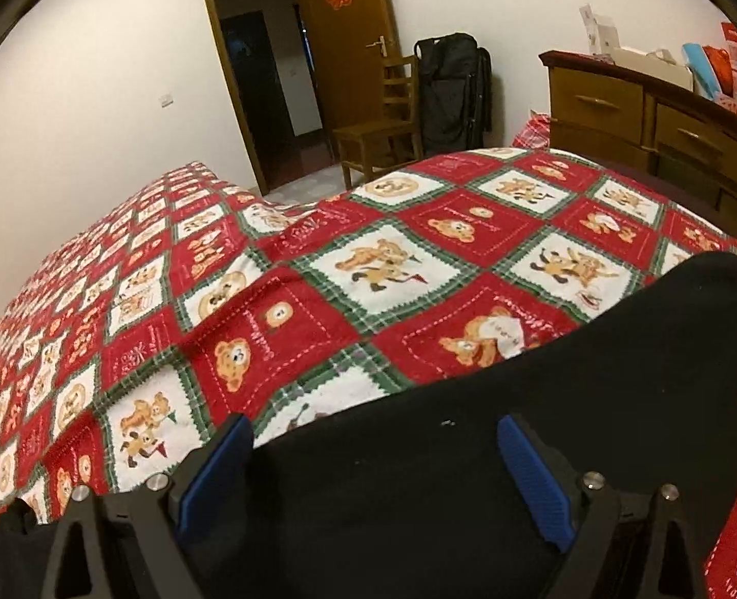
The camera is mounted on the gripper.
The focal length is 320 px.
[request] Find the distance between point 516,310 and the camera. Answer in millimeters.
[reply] 162 millimeters.
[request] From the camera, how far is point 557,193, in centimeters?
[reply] 27.2 centimeters.
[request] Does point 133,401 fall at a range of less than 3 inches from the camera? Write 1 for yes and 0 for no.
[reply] 0
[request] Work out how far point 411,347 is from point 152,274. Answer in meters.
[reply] 0.334 meters.
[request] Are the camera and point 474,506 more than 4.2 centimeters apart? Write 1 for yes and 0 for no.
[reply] 1
